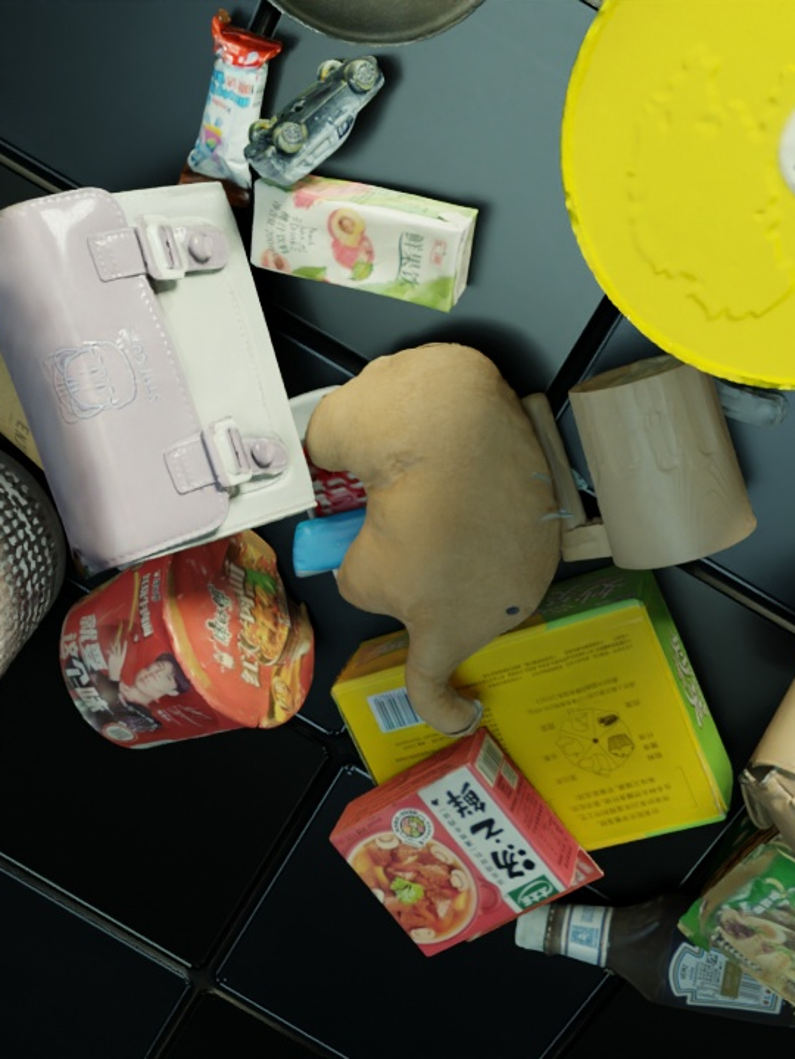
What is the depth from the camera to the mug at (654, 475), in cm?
77.2
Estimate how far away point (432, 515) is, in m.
0.734
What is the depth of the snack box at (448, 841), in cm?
83.0
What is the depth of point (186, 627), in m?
0.799
